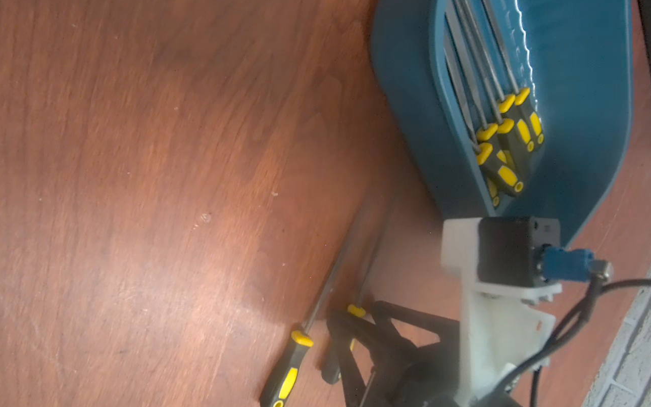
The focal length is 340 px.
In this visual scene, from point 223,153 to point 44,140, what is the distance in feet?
0.272

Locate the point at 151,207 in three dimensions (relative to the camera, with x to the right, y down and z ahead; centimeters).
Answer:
(-9.4, 0.3, 17.6)

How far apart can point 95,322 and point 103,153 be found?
86 mm

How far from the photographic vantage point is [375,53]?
22.5cm

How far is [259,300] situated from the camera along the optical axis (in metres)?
0.225

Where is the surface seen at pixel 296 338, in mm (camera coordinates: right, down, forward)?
(-22, 92, 239)

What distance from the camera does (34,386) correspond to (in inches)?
6.29

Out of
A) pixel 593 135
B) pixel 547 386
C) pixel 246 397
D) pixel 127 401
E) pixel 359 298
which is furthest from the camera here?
pixel 547 386

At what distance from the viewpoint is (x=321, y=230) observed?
241 mm

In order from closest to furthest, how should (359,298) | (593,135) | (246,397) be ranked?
(246,397)
(359,298)
(593,135)

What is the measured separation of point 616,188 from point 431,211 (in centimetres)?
35.6

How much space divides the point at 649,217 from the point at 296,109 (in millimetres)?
661

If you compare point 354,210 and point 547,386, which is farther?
point 547,386

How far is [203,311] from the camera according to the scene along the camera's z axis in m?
0.204

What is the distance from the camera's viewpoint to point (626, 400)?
0.659 meters

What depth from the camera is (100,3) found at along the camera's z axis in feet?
0.492

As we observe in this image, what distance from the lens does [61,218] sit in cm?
15.5

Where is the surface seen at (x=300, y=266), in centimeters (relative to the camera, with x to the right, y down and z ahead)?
(-1.9, 4.3, 23.8)

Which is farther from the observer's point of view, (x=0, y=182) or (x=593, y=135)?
(x=593, y=135)

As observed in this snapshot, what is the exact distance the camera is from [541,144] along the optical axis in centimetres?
34.0

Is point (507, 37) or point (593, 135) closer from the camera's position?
point (507, 37)

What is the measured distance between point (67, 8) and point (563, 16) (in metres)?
0.337

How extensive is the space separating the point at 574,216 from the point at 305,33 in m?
0.263
